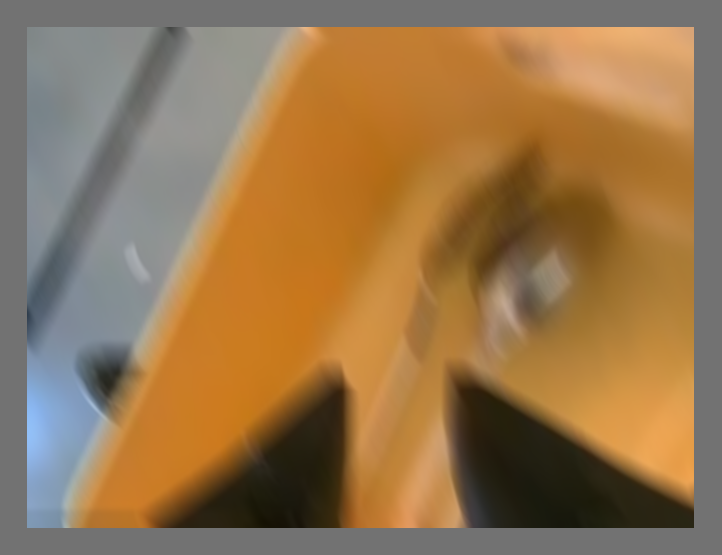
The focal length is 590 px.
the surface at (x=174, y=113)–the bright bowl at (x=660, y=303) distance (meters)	1.551
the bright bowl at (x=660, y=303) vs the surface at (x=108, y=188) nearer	bright bowl at (x=660, y=303)
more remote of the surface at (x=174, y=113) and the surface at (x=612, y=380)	surface at (x=174, y=113)
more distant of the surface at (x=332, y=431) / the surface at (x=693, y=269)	surface at (x=693, y=269)
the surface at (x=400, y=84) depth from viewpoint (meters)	0.173
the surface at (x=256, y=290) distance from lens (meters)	0.190
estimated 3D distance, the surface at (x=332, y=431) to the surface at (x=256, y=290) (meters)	0.116
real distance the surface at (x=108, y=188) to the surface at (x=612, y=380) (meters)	1.665
